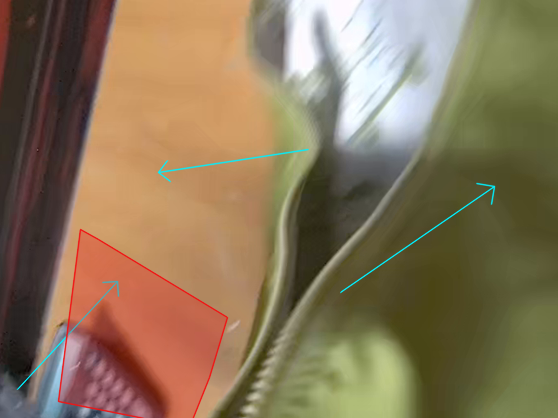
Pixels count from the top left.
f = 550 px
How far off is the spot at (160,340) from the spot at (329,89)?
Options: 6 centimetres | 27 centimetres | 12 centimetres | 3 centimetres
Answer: 27 centimetres
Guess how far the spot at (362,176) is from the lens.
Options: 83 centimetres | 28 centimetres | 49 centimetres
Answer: 28 centimetres
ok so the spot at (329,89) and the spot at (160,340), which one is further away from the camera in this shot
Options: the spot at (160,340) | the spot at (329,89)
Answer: the spot at (160,340)
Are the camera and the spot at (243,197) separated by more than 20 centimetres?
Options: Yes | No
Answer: Yes
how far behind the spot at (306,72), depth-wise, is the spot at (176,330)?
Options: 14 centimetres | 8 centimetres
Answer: 14 centimetres
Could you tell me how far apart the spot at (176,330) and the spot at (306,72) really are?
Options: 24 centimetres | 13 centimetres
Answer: 24 centimetres
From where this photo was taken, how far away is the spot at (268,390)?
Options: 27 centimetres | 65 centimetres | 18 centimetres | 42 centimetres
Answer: 18 centimetres
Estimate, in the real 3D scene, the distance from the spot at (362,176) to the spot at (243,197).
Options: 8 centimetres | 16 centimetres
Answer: 16 centimetres
